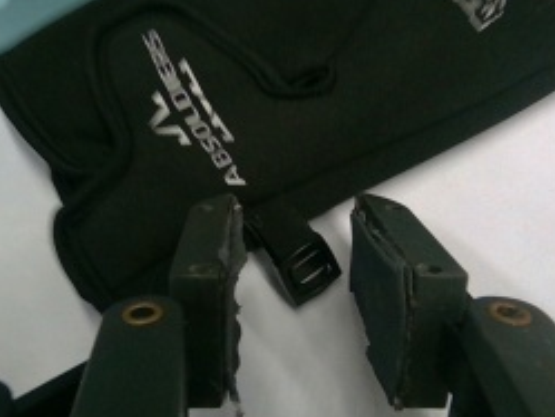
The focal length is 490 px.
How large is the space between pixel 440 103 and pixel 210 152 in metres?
0.059

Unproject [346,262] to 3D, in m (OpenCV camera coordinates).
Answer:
(0.016, 0.013, 0.118)

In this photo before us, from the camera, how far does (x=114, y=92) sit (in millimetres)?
121

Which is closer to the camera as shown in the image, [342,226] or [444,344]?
[444,344]

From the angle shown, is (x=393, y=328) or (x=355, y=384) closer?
(x=393, y=328)

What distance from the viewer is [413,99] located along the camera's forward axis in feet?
0.405

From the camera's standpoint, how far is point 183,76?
0.123m

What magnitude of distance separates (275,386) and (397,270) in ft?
0.158

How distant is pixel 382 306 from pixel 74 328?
0.076 metres

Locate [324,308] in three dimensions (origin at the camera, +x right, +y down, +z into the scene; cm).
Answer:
(1.1, 2.3, 11.4)

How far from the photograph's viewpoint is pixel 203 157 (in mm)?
116

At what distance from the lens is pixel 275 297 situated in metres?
0.115

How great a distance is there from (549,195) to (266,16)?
0.087 m

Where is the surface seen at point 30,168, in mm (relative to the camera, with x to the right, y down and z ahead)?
(-71, -12, 136)

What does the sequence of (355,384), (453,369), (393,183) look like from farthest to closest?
(393,183)
(355,384)
(453,369)

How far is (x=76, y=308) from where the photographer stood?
4.61 inches

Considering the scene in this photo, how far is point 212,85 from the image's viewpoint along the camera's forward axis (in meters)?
0.123

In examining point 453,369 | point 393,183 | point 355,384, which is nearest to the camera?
point 453,369

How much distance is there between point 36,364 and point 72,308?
0.58 inches

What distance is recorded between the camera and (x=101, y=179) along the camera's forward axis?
113 millimetres

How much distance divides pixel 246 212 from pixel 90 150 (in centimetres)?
4.3

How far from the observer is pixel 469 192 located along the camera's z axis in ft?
0.407
